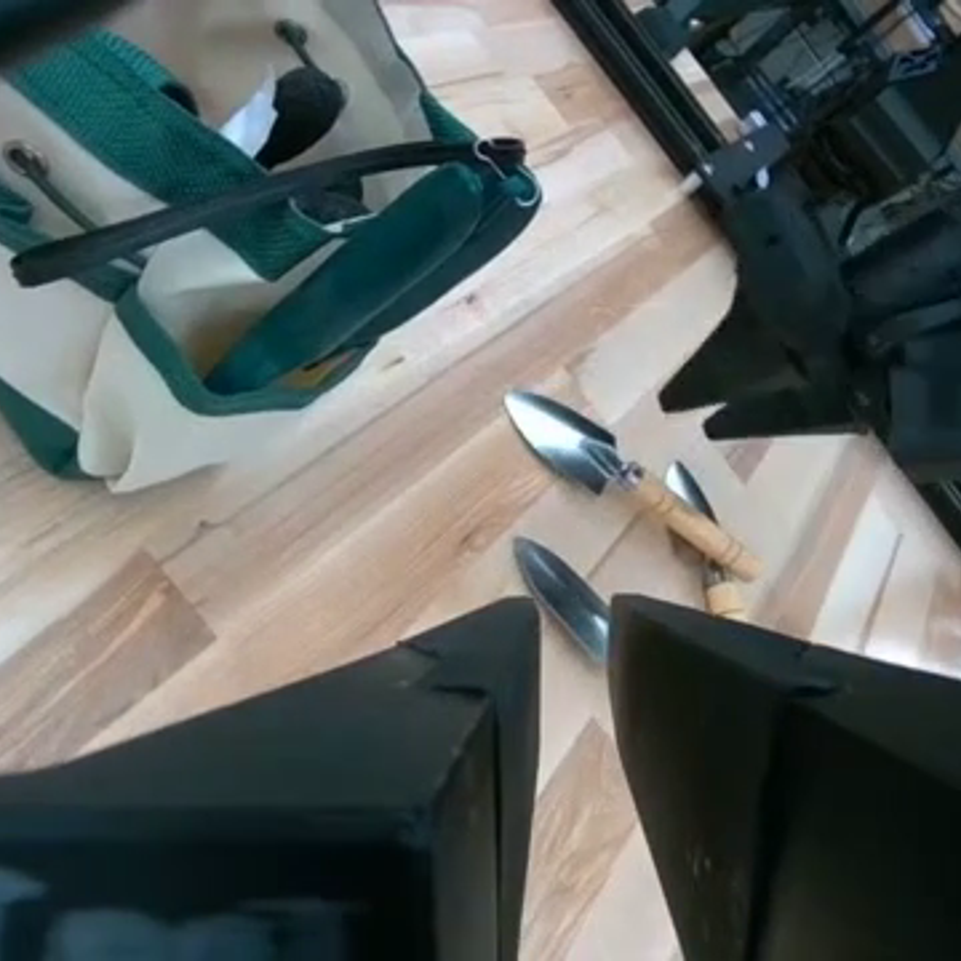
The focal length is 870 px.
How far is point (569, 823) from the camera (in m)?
0.359
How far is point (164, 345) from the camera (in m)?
0.224
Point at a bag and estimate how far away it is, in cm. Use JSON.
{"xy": [161, 332], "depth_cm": 22.2}
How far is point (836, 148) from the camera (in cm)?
64.0
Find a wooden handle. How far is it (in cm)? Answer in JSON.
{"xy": [690, 524], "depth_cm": 48.8}
